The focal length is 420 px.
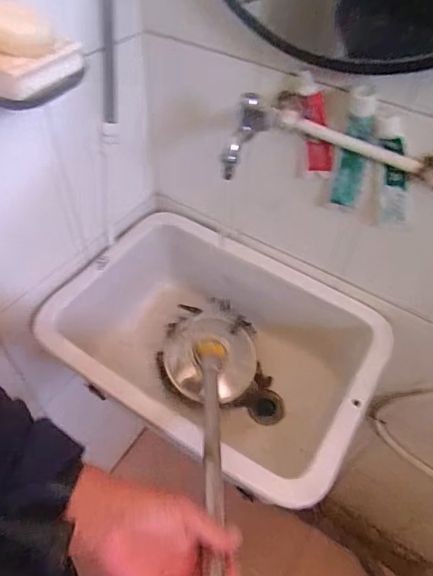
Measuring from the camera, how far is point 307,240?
0.718 m

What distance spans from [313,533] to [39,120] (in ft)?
4.190

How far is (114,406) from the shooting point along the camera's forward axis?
2.663 feet

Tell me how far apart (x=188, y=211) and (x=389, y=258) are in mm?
378

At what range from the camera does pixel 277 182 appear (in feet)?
2.239

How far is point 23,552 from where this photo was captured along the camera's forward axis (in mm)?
293

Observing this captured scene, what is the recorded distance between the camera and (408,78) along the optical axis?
45.9cm

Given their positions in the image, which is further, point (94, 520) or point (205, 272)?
point (205, 272)

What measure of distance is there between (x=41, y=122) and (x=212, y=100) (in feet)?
0.936

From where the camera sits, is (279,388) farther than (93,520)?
Yes

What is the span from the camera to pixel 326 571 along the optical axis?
1.191 m

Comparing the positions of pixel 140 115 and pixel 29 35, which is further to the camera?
pixel 140 115

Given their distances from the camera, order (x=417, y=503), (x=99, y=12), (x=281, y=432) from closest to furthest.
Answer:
(x=99, y=12) < (x=281, y=432) < (x=417, y=503)

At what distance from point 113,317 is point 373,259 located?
0.532m

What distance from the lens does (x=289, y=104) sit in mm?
562

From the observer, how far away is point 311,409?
828mm

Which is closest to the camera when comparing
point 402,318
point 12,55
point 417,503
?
point 12,55

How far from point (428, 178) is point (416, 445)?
597 millimetres

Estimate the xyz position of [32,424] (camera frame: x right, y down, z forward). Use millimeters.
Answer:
(-151, 112, 347)

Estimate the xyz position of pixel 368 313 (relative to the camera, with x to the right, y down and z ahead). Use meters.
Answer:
(0.253, 0.042, 0.705)

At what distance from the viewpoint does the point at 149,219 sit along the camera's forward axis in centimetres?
83.4

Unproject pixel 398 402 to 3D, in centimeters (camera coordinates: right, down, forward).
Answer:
(35.2, 22.2, 82.4)

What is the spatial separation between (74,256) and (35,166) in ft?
0.696
